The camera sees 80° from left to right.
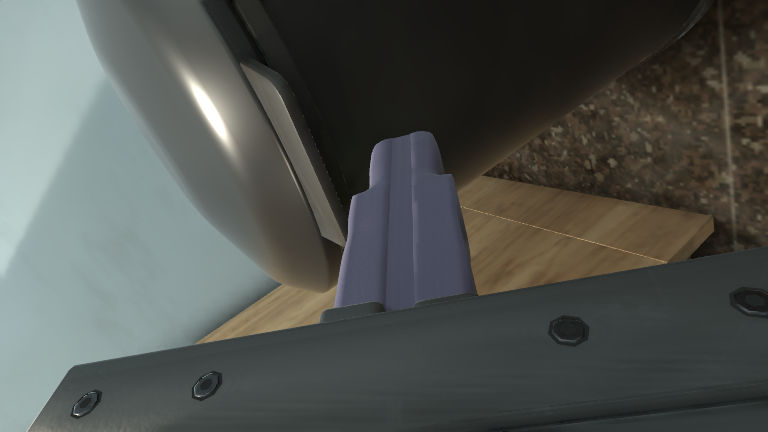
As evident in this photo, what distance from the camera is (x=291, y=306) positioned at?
0.599 meters

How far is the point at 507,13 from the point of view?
0.214 meters

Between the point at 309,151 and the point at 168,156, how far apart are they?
102 mm

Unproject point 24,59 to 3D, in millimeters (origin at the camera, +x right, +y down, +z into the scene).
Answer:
(-369, -160, 474)

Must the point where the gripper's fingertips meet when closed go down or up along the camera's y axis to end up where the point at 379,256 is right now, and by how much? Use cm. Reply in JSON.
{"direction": "down", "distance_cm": 2.6}

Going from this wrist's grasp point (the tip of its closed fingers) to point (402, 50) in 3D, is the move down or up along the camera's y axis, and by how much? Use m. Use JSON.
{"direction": "up", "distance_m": 0.050}

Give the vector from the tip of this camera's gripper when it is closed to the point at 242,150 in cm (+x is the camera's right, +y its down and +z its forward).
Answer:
(-6.1, -0.7, 2.1)

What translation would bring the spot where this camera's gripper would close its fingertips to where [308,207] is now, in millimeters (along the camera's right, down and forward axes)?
(-39, 14, 34)

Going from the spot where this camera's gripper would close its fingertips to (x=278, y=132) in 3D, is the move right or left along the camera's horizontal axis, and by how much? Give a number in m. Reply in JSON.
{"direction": "left", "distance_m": 0.046}

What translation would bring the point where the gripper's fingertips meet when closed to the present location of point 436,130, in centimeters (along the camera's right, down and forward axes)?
(1.6, -2.2, 6.3)

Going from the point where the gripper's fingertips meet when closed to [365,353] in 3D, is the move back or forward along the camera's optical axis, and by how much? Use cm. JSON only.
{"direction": "back", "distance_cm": 8.8}

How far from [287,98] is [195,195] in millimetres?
112

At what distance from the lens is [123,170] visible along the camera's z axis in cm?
53.9

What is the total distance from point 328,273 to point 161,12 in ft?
0.419

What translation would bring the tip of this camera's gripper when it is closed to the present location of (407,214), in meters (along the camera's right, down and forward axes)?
(-0.003, 0.017, -0.041)

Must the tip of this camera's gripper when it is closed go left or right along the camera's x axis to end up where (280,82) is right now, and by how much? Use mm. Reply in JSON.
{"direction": "left", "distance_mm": 40}

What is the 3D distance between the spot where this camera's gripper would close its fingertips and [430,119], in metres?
0.064

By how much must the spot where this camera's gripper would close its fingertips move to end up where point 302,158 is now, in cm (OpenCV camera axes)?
(-3.6, -0.2, 0.7)

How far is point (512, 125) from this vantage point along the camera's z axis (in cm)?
25.7

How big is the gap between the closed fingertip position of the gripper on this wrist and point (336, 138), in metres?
0.044
